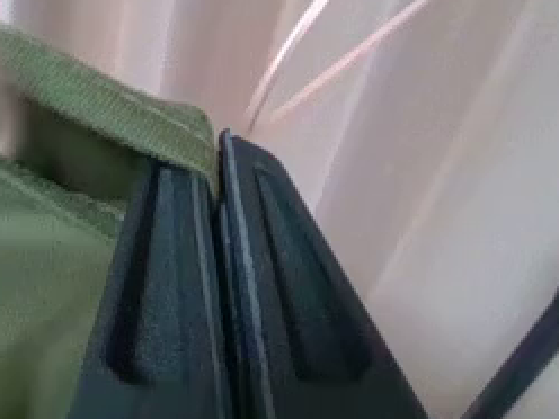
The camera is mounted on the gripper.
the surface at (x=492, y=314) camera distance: 79.2 centimeters
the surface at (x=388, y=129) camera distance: 67.2 centimeters
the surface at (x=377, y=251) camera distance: 77.2 centimeters
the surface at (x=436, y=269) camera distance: 76.9 centimeters
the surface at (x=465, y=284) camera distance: 77.2 centimeters
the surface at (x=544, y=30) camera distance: 57.8 centimeters
